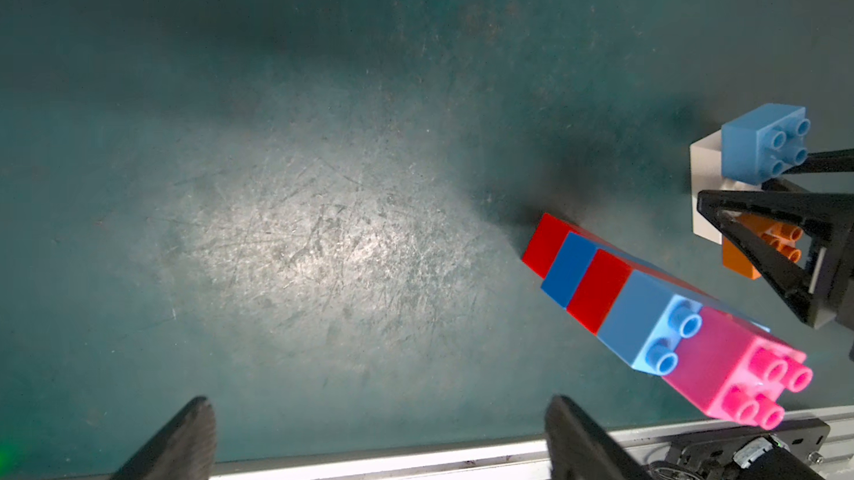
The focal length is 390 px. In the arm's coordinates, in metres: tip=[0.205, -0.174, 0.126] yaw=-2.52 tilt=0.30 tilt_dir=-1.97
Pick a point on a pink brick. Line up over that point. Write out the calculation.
Pink brick: pixel (738, 367)
Spot straight below the gripper: (324, 241)
Offset right in the picture ≈ 0.128 m
Offset up in the picture ≈ -0.013 m
Picture right, in the arm's axes = (cos(yaw), sin(yaw)) = (cos(-2.52), sin(-2.52)) = (-0.813, -0.582)
Picture up, in the arm's axes = (-sin(yaw), cos(yaw)) = (0.582, -0.813)
Move = offset right × picture right + offset up × picture up = 0.128 × (-0.813, -0.582) + (-0.013) × (0.582, -0.813) = (-0.112, -0.064) m
New position = tip + move = (0.205, -0.174) + (-0.112, -0.064) = (0.093, -0.238) m
Length of the move = √((-0.112)² + (-0.064)²) = 0.129 m
Lined up already (within 0.02 m)? 0.129 ≥ 0.02, so no
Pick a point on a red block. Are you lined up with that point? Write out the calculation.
Red block: pixel (541, 254)
Spot straight below the gripper: (324, 241)
Offset right in the picture ≈ 0.118 m
Offset up in the picture ≈ -0.013 m
Picture right, in the arm's axes = (cos(yaw), sin(yaw)) = (cos(-2.52), sin(-2.52)) = (-0.813, -0.582)
Picture up, in the arm's axes = (-sin(yaw), cos(yaw)) = (0.582, -0.813)
Move = offset right × picture right + offset up × picture up = 0.118 × (-0.813, -0.582) + (-0.013) × (0.582, -0.813) = (-0.103, -0.058) m
New position = tip + move = (0.205, -0.174) + (-0.103, -0.058) = (0.102, -0.232) m
Length of the move = √((-0.103)² + (-0.058)²) = 0.118 m
Lined up (within 0.02 m)? 0.118 ≥ 0.02, so no
